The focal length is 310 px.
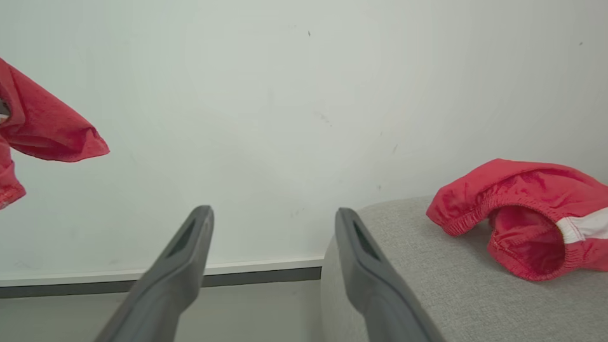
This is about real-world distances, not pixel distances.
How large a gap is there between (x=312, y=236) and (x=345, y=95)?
35.1cm

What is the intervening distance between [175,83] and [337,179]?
41.3 centimetres

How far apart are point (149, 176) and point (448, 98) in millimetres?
689

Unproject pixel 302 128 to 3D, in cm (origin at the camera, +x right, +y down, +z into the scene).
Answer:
(-0.7, -9.2, 68.8)

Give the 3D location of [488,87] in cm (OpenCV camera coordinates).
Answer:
(38.9, -17.6, 69.2)

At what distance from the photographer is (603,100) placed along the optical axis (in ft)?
2.365

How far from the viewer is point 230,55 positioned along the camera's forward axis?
2.050ft

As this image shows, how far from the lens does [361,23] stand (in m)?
0.627

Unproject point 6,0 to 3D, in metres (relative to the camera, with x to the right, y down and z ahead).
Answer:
(-0.577, -0.336, 0.547)

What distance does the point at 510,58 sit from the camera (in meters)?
0.673

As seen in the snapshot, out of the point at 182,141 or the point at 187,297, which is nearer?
the point at 187,297

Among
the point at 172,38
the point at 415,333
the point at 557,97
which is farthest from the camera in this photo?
the point at 557,97

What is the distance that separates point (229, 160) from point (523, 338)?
59.5 centimetres

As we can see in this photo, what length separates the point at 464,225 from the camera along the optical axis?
346 mm

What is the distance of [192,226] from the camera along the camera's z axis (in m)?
0.091

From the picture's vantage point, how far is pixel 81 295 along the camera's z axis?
781 mm

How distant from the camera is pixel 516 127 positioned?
72.8cm

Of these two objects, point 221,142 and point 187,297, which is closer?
point 187,297

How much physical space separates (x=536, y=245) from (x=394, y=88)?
1.488 feet

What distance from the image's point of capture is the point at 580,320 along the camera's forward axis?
244mm

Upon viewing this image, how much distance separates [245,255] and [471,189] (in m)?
0.597

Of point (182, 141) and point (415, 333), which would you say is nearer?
point (415, 333)

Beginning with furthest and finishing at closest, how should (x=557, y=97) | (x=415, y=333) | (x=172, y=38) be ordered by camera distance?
(x=557, y=97), (x=172, y=38), (x=415, y=333)
